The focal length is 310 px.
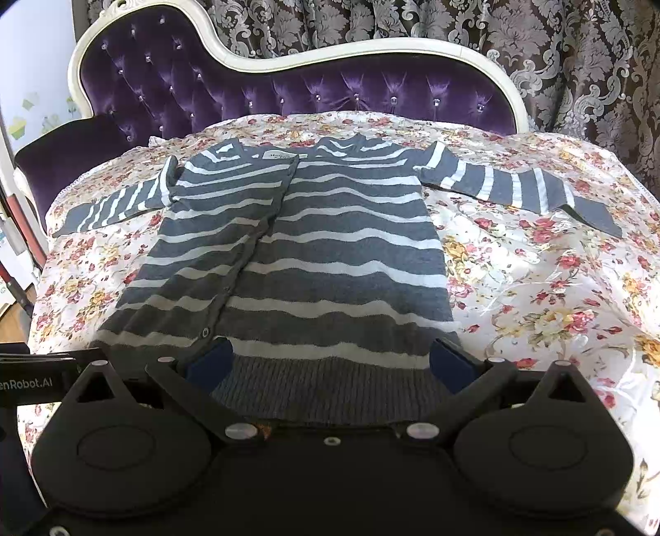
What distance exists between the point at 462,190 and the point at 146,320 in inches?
14.50

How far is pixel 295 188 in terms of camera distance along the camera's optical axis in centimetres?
36.0

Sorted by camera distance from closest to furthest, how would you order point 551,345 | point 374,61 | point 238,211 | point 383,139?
point 551,345
point 238,211
point 383,139
point 374,61

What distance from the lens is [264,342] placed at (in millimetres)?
212

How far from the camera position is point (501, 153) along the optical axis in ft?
1.522

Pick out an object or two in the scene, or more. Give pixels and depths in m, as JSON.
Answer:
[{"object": "headboard", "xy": [314, 95], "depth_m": 0.668}, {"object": "bedspread", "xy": [536, 289], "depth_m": 0.213}, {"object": "cardigan", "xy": [297, 256], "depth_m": 0.267}]

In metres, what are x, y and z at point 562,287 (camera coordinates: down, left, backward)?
(0.014, -0.179, -0.192)

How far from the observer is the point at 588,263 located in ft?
0.677

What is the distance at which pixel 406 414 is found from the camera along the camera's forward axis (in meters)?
0.165

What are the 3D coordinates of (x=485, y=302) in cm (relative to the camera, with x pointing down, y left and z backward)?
(2.7, -12.8, -23.8)

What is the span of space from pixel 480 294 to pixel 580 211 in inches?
8.71

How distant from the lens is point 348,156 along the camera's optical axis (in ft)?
1.453

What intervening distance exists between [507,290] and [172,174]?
47.1 cm

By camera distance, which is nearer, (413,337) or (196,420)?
(196,420)

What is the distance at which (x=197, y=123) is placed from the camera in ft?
2.502

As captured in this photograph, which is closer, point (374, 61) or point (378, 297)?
point (378, 297)

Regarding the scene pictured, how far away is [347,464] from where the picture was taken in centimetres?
4.8

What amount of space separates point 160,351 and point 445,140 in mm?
551
